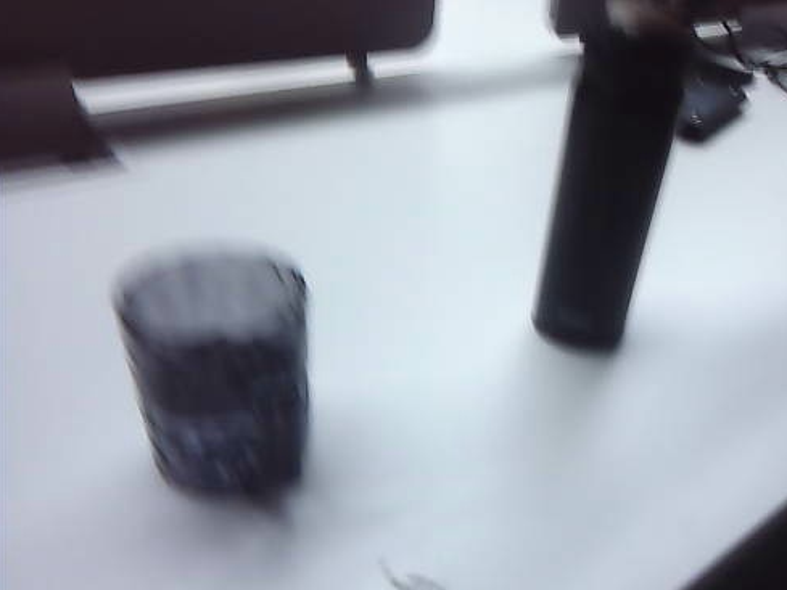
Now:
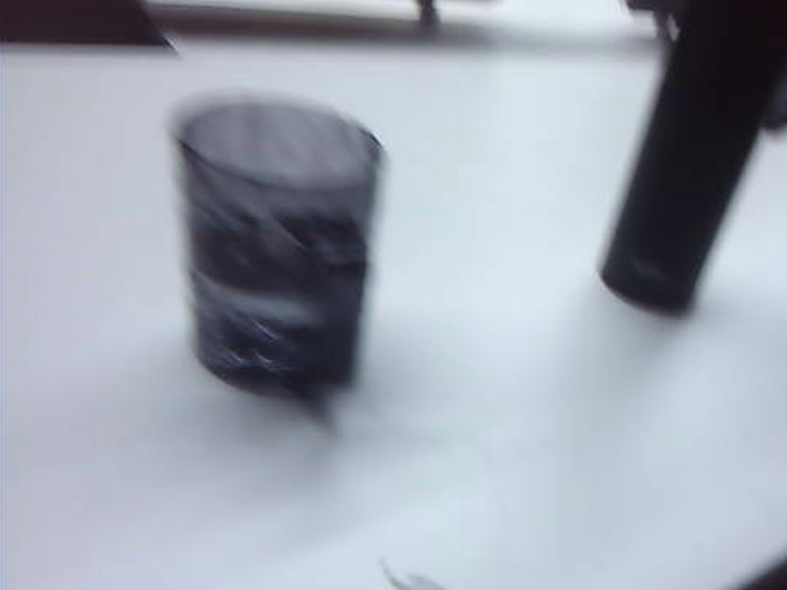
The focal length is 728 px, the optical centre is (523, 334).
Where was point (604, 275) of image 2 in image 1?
[538, 325]
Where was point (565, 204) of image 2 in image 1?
[500, 256]
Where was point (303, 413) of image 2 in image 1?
[261, 513]
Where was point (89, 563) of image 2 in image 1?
out of view
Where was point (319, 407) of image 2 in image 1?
[275, 506]
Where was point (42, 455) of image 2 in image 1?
[39, 589]
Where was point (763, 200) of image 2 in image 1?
[690, 216]
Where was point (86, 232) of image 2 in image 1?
[55, 366]
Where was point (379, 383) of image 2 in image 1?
[330, 469]
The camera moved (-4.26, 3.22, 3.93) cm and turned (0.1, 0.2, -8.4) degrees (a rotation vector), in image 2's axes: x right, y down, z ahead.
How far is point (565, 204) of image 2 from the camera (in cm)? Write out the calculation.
In image 1: (500, 256)
Lens distortion: small
Corrected for the turn = (500, 256) rotated by (-0.1, -0.2, 8.4) degrees = (509, 255)
Parallax in x = 509 - 565 = -56 px
Pixels from centre = 509 - 523 = -14 px
Depth = (focal length × move right - pixels from centre × move ahead) / parallax = (728 × (-4.26) - (-14) × 3.93) / (-56) = (-3101.28 - (-55.02)) / (-56) = -3046.26 / (-56) = 54.4 cm
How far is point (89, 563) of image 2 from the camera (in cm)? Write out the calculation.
In image 1: out of view, so can't triangulate
Estimated depth ≈ 23.2 cm
